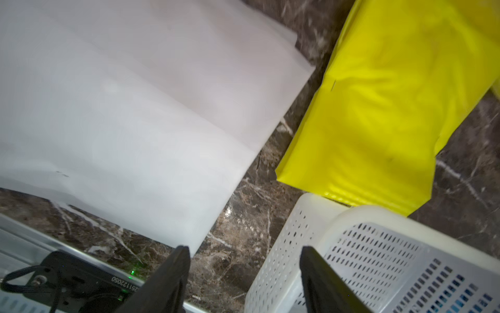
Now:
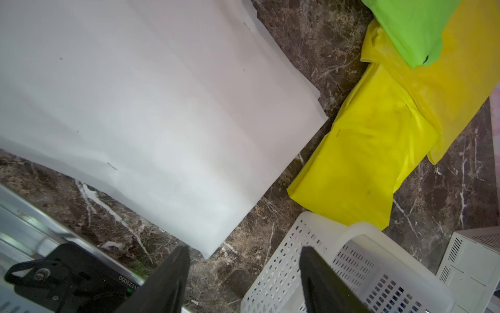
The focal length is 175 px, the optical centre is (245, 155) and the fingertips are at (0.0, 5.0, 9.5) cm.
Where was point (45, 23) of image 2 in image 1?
out of view
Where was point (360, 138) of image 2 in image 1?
[366, 85]
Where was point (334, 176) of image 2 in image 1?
[334, 144]
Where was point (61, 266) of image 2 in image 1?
[55, 272]
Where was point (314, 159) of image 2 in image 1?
[302, 127]
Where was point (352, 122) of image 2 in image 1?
[352, 65]
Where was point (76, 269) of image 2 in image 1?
[69, 273]
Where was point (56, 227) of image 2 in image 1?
[42, 237]
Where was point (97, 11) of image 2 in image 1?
out of view
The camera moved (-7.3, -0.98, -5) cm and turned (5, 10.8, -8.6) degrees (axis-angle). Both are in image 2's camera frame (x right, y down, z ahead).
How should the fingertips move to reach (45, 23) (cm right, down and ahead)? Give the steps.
Same point in image 1: out of view, so can't triangulate
Depth ≈ 15.5 cm
Right of the camera ≈ -17.7 cm
Down from the camera ≈ -11.0 cm
Offset = (right, down, depth) - fingertips = (-17.7, -11.0, 15.5) - (0.0, 5.0, 9.5) = (-17.7, -16.0, 6.0) cm
Between the fingers? no
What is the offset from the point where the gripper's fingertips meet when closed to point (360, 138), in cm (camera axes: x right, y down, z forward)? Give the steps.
Same point in image 1: (366, 85)
Lens distortion: small
Without the rotation = (366, 85) rotated by (-5, -10.8, 8.6) degrees = (327, 122)
Disparity in x = 327 - 360 = -33 px
Pixels from centre = 327 - 245 = 82 px
Depth = (focal length * move right - pixels from centre * move ahead) / disparity = (175 * (-7.3) - 82 * (-5)) / (-33) = (-1277.5 - (-410)) / (-33) = -867.5 / (-33) = 26.3 cm
Right of the camera = (x - centre x) * depth / focal length = (360 - 245) * 26.3 / 175 = 17.3 cm
Down from the camera = (y - centre y) * depth / focal length = (138 - 155) * 26.3 / 175 = -2.6 cm
Offset = (right, down, depth) - fingertips = (17.3, -2.6, 26.3) - (0.0, 5.0, 9.5) = (17.3, -7.6, 16.8) cm
Between the fingers? no
